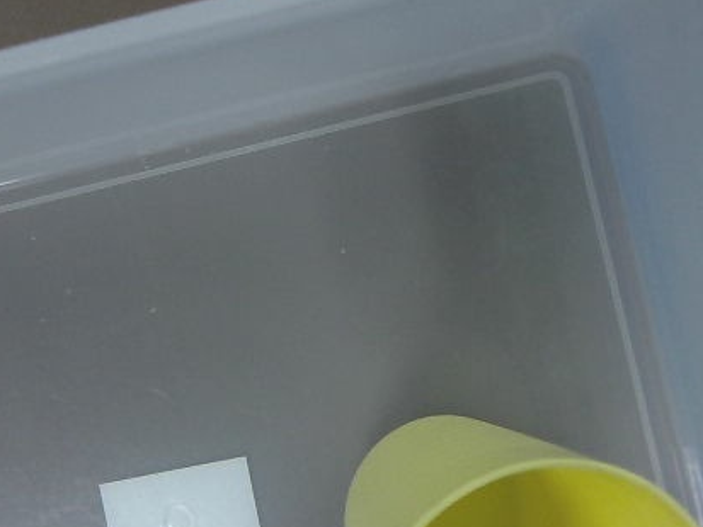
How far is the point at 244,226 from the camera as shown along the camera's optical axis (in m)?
0.24

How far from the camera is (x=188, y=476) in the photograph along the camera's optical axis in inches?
9.55

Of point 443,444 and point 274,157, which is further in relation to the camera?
point 274,157

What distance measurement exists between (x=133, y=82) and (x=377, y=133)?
0.305 feet

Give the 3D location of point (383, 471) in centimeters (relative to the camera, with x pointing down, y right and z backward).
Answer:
(5.6, 0.9, -21.6)

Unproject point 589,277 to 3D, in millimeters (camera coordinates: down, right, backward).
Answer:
(4, 72, -241)

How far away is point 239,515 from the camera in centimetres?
24.4

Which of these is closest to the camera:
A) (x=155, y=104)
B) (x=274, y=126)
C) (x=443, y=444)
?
(x=155, y=104)

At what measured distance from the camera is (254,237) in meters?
0.24

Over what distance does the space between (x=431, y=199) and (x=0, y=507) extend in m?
0.16

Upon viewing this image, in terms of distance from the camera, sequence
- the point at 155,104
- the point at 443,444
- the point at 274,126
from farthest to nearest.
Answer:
1. the point at 274,126
2. the point at 443,444
3. the point at 155,104

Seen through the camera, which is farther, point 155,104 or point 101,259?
point 101,259

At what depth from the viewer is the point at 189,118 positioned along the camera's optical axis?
22.2cm

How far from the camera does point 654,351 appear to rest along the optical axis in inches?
9.51

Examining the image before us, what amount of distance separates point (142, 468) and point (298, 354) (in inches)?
2.32

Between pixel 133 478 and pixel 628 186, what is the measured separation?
171 millimetres

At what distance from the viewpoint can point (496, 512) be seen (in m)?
0.23

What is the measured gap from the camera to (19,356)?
239 millimetres

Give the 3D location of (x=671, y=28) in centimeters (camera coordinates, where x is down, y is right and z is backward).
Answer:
(-5.4, 7.4, -18.2)

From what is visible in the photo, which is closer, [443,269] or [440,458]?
[440,458]

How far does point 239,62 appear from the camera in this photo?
16.6 centimetres

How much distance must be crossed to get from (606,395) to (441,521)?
0.206 feet

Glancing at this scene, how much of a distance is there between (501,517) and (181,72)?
5.99 inches
